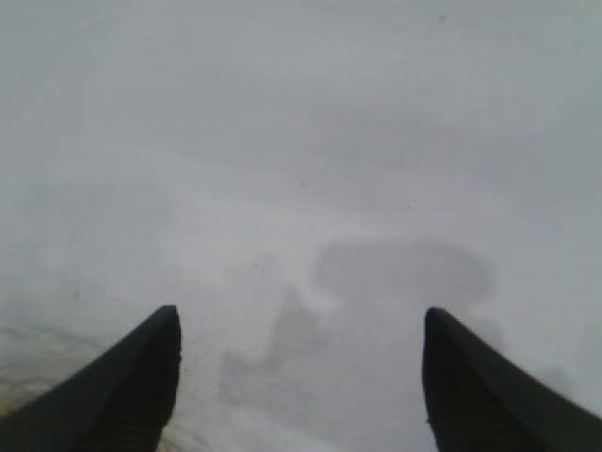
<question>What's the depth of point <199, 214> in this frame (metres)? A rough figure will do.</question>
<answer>The camera is 0.29 m from point <199, 214>.</answer>
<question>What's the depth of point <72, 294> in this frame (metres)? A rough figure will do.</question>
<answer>The camera is 0.30 m from point <72, 294>.</answer>
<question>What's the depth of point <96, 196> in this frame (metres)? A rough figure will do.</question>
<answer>The camera is 0.31 m from point <96, 196>.</answer>
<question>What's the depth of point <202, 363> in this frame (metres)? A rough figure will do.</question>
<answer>The camera is 0.27 m from point <202, 363>.</answer>
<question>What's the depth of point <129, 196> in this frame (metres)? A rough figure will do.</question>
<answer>The camera is 0.30 m from point <129, 196>.</answer>
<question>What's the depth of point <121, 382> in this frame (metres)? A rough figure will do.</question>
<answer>The camera is 0.08 m from point <121, 382>.</answer>
